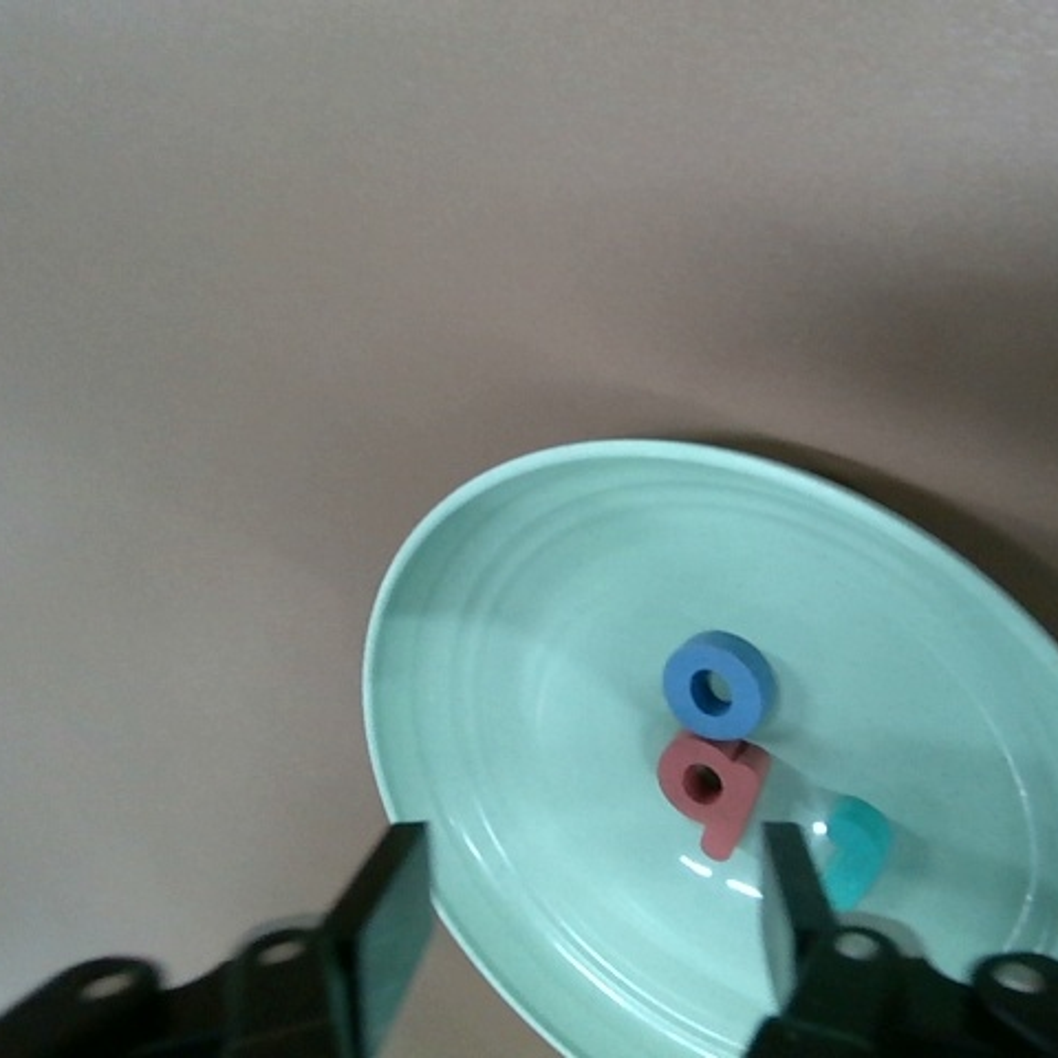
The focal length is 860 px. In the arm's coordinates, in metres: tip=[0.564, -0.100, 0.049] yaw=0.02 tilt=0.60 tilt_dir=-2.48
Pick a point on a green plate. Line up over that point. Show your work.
Green plate: at (541, 596)
Going straight down, the gripper lands at: (688, 741)
Offset right in the picture ≈ -0.042 m
Offset up in the picture ≈ 0.026 m
Picture right, in the arm's axes = (cos(yaw), sin(yaw)) = (cos(0.02), sin(0.02)) = (1.000, 0.020)
Picture up, in the arm's axes = (-sin(yaw), cos(yaw)) = (-0.020, 1.000)
Move = offset right · picture right + offset up · picture up = -0.042 · (1.000, 0.020) + 0.026 · (-0.020, 1.000) = (-0.043, 0.025) m
Goal = tip + move = (0.564, -0.100) + (-0.043, 0.025) = (0.521, -0.075) m
Length of the move = √((-0.043)² + 0.025²) = 0.050 m
Lined up already (within 0.02 m)? 0.050 ≥ 0.02, so no
